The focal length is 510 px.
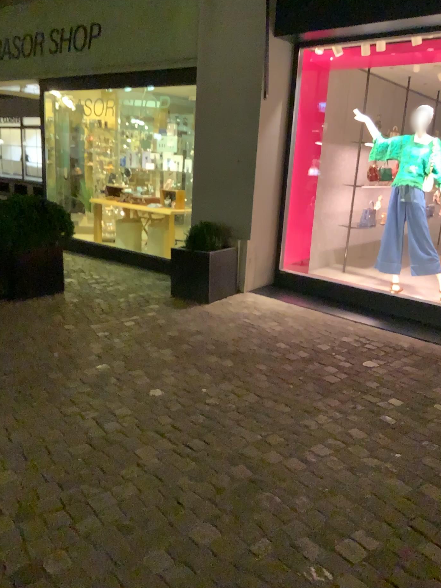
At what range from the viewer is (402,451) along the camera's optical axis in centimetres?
257

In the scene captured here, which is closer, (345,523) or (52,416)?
(345,523)

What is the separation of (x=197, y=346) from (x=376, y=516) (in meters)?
2.03

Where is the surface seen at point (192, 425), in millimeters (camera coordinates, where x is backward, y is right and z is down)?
(-2764, -149, 712)

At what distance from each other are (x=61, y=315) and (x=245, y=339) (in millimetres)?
1635

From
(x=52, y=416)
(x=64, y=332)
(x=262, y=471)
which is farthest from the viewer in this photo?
(x=64, y=332)

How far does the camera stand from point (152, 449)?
253 centimetres

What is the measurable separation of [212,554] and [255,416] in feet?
3.56

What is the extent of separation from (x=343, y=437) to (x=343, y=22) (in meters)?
3.53

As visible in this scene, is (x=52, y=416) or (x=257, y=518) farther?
(x=52, y=416)

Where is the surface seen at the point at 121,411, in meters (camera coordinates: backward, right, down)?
(-2.88, -0.56, 0.66)

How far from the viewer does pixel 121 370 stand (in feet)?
11.2

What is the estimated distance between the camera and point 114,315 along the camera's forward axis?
449 cm

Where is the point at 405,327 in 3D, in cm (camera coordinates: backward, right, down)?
(-459, 166, 30)

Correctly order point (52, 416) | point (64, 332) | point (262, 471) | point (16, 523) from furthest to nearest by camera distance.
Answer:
1. point (64, 332)
2. point (52, 416)
3. point (262, 471)
4. point (16, 523)

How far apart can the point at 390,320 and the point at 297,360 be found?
1.50 m

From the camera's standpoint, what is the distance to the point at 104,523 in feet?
6.56

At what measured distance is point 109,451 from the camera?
249 cm

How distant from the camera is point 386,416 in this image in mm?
2925

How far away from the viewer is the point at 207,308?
4911 mm

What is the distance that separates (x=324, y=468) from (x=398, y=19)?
11.9 ft

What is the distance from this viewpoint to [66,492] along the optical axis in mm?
2171
